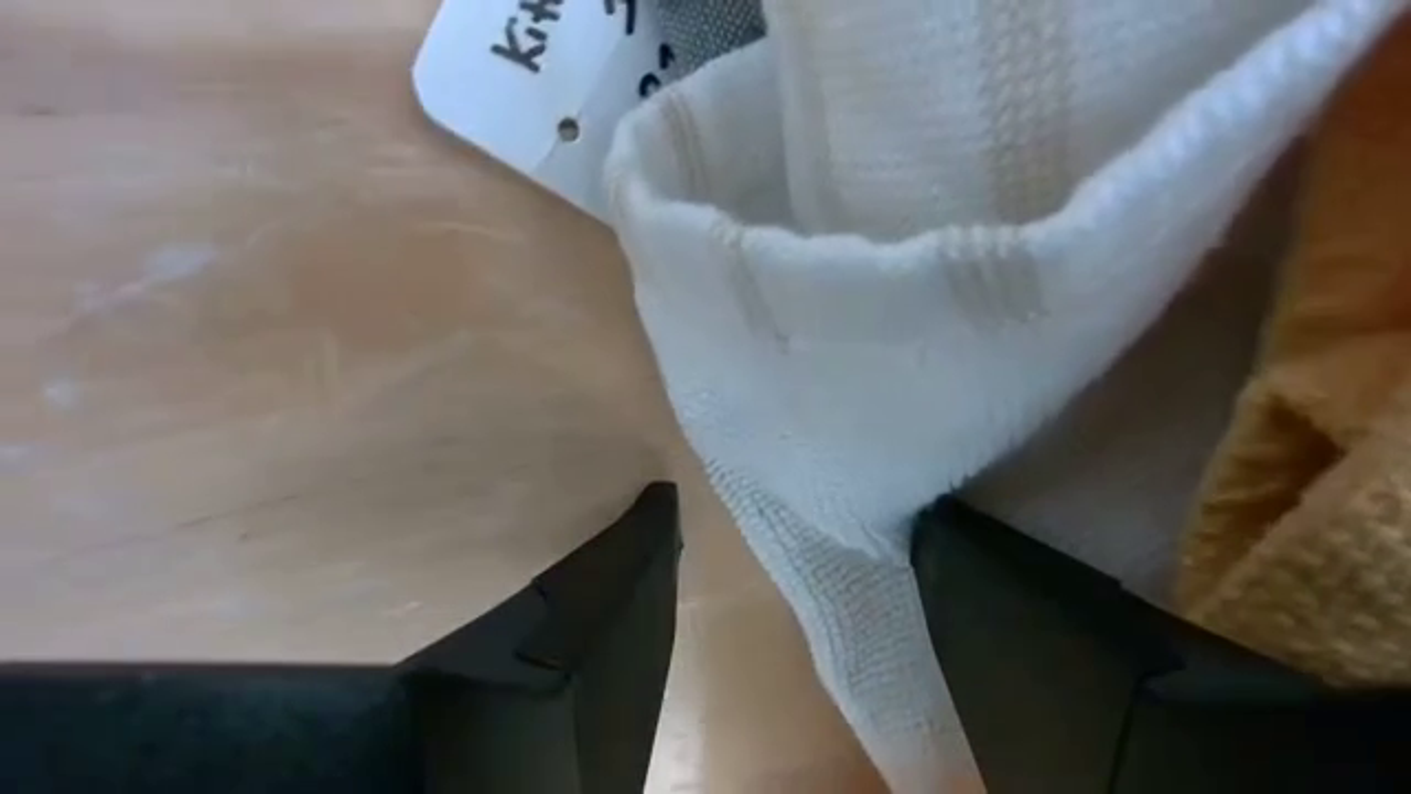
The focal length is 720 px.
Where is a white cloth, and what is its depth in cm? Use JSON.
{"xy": [929, 190], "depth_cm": 8.0}
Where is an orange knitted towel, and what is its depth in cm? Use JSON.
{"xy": [1295, 565], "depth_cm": 6.3}
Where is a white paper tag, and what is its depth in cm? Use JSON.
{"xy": [536, 67], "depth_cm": 9.4}
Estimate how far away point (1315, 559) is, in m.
0.062
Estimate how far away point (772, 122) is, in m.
0.091
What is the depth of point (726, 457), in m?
0.105
